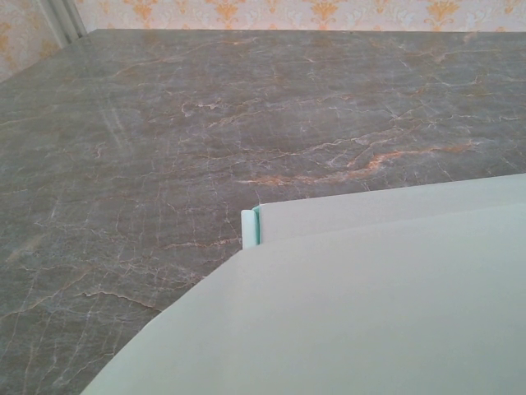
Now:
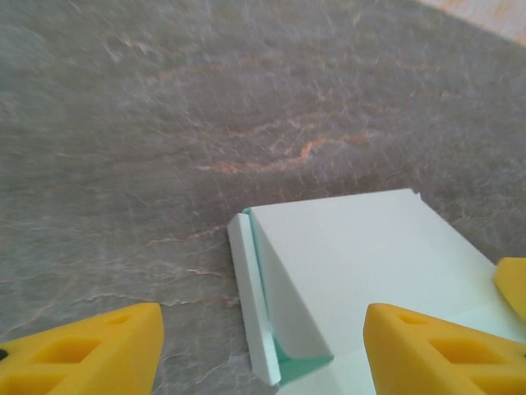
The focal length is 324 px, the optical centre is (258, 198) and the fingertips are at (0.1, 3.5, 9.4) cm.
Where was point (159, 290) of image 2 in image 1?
[162, 295]
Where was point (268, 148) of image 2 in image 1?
[325, 162]
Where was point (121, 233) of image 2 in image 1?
[143, 236]
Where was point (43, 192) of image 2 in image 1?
[93, 203]
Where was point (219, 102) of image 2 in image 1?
[273, 132]
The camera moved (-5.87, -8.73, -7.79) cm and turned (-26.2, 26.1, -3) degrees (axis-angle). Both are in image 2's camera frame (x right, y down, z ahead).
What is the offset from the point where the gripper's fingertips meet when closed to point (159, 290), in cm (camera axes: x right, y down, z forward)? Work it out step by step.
In image 1: (162, 295)
Lens distortion: small
Corrected for the turn = (162, 295) rotated by (26.2, -26.1, 3) degrees = (-37, 135)
Shift in x = -37 - 159 = -196 px
Pixels from centre = -37 - 258 = -295 px
Depth = (focal length * move right - pixels from centre * move ahead) / shift = (324 * (-5.87) - (-295) * (-7.79)) / (-196) = (-1901.88 - 2298.05) / (-196) = -4199.93 / (-196) = 21.4 cm
Right of the camera = (x - centre x) * depth / focal length = (159 - 258) * 21.4 / 324 = -6.5 cm
Down from the camera = (y - centre y) * depth / focal length = (290 - 198) * 21.4 / 324 = 6.1 cm
From the fingertips = (right, down, depth) - fingertips = (-6.5, 6.1, 21.4) - (0.1, 3.5, 9.4) = (-6.6, 2.6, 12.0) cm
Would the fingertips close on that exact spot? no
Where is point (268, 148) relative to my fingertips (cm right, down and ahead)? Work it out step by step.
In image 1: (325, 162)
Lens distortion: small
Corrected for the turn = (325, 162) rotated by (26.2, -26.1, 3) degrees = (177, -13)
Shift in y = -13 - 148 = -161 px
Pixels from centre = -13 - 198 = -211 px
Depth = (focal length * move down - pixels from centre * move ahead) / shift = (324 * (-8.73) - (-211) * (-7.79)) / (-161) = (-2828.52 - 1643.69) / (-161) = -4472.21 / (-161) = 27.8 cm
Right of the camera = (x - centre x) * depth / focal length = (268 - 258) * 27.8 / 324 = 0.9 cm
Down from the camera = (y - centre y) * depth / focal length = (148 - 198) * 27.8 / 324 = -4.3 cm
From the fingertips = (right, down, depth) - fingertips = (0.9, -4.3, 27.8) - (0.1, 3.5, 9.4) = (0.8, -7.8, 18.4) cm
Would the fingertips close on that exact spot? no
